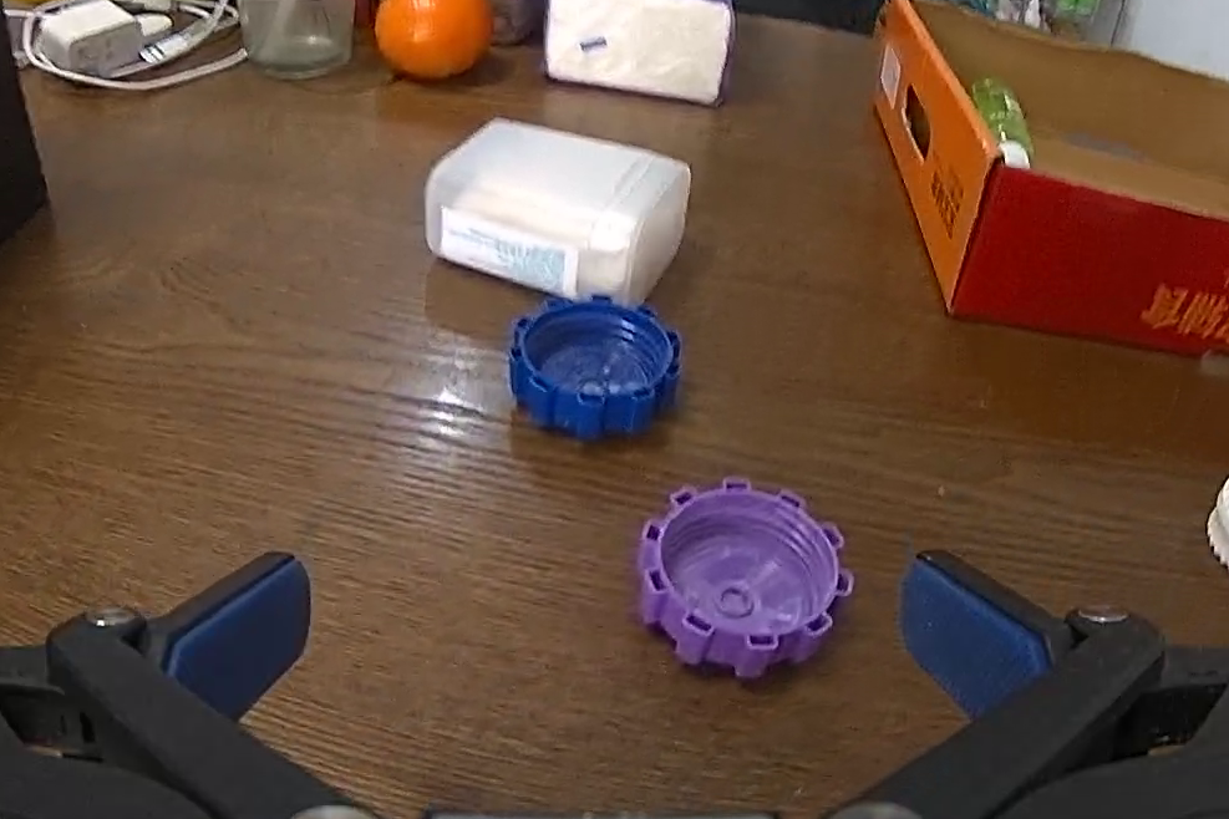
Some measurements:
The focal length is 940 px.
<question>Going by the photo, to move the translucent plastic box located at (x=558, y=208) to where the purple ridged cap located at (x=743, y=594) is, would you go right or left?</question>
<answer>Right</answer>
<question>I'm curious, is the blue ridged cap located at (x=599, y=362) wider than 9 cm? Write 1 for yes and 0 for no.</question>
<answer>0</answer>
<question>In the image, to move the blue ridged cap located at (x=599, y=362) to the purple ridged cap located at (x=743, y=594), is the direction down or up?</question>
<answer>Down</answer>
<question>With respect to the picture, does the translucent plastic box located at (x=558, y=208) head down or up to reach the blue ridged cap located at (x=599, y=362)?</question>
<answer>Down</answer>
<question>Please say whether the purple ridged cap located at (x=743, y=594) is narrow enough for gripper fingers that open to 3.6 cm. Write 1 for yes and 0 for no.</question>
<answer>0</answer>
